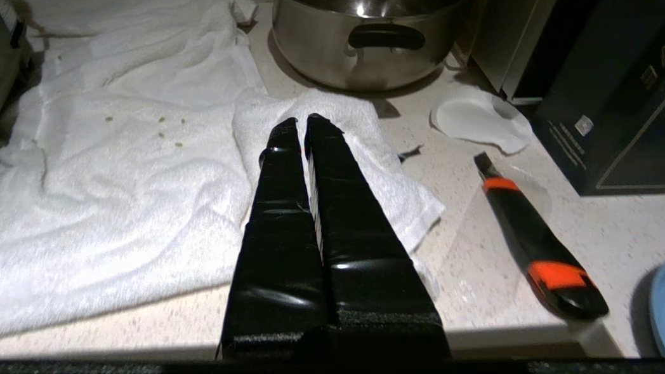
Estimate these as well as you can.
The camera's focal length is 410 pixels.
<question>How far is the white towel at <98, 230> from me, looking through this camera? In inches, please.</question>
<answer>The depth is 14.2 inches.</answer>
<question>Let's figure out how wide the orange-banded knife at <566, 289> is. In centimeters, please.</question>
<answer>Maybe 3.5 centimeters.</answer>
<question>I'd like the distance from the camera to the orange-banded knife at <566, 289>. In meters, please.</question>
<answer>It's 0.299 meters away.</answer>
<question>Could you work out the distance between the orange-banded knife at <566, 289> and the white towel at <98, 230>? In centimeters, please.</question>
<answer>~37.5 centimeters</answer>
